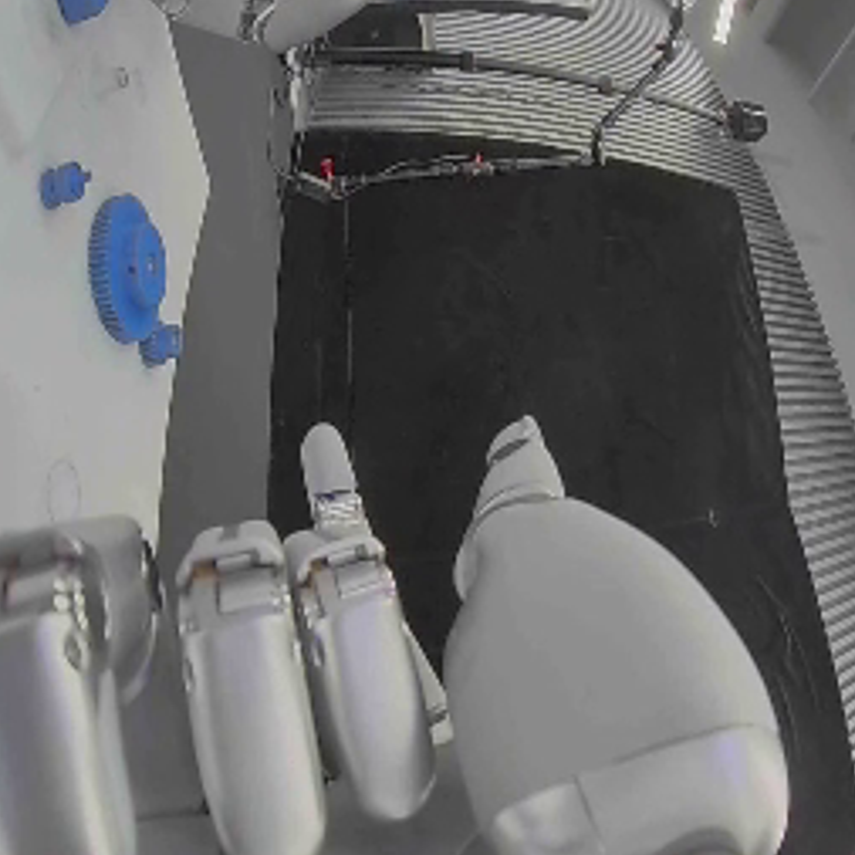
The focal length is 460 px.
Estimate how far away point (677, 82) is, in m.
1.68
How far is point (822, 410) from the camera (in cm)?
126.7
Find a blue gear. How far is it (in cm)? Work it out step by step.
Pixel: (126, 251)
Endpoints: (126, 194), (126, 343)
Size in pixels = 343 − 194 = 149 px
Actual size ≈ 6.1 cm
Distance from the camera = focal length × actual size ÷ size in pixels = 460 × 6.1 ÷ 149 = 18.8 cm
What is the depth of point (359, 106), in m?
1.00
